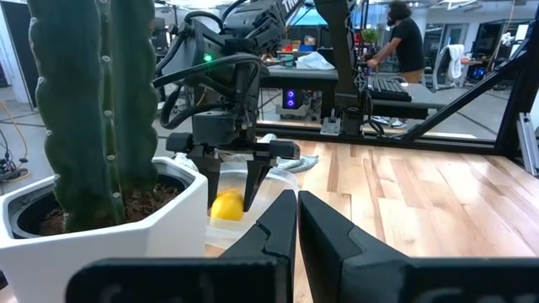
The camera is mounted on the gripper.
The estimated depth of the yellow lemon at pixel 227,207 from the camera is 35 centimetres.
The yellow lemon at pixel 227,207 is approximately 4 centimetres in width.
